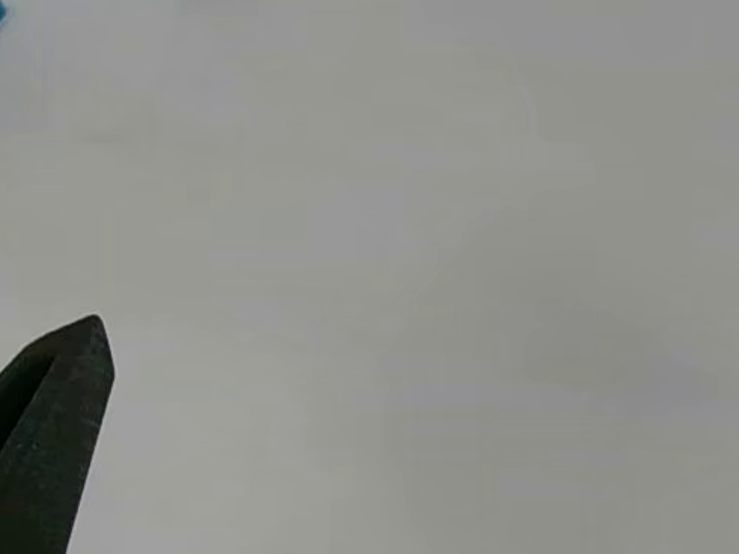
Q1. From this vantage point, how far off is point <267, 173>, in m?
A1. around 0.498 m

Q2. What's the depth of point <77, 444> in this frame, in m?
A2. around 0.118 m

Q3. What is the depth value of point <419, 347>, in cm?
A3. around 41.4 cm

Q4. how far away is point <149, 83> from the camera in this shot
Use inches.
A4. around 21.8 in

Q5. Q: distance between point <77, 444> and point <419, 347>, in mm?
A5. around 301 mm

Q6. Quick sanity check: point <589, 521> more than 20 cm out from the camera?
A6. yes

